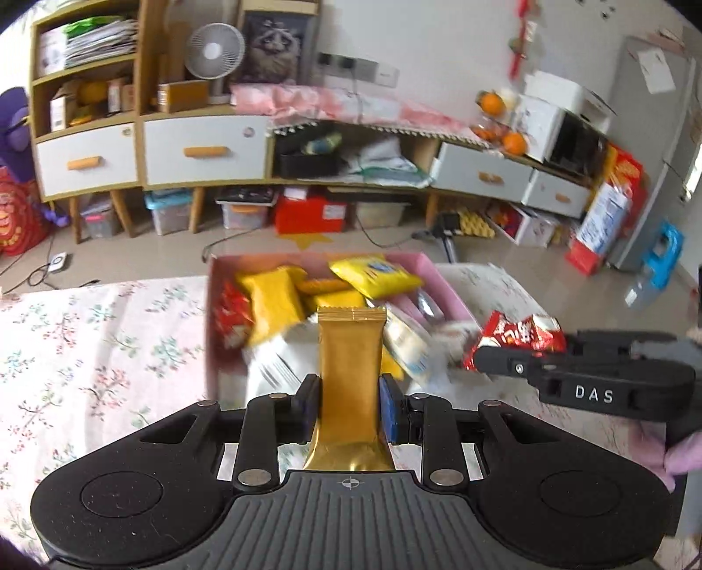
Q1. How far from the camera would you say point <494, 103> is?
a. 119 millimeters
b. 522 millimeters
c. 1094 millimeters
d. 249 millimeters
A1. c. 1094 millimeters

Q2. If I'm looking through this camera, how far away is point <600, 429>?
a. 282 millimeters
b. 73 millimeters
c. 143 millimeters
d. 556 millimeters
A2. a. 282 millimeters

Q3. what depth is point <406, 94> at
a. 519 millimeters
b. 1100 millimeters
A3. b. 1100 millimeters

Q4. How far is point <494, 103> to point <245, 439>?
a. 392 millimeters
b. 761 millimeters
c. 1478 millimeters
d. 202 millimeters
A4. c. 1478 millimeters

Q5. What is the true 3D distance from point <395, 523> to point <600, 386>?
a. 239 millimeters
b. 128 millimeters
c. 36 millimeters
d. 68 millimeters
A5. b. 128 millimeters

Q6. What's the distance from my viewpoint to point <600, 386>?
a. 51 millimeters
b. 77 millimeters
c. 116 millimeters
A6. c. 116 millimeters

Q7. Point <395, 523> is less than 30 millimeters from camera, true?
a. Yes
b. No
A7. b. No

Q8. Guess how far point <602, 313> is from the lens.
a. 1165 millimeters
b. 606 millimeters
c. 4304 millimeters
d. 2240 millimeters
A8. a. 1165 millimeters

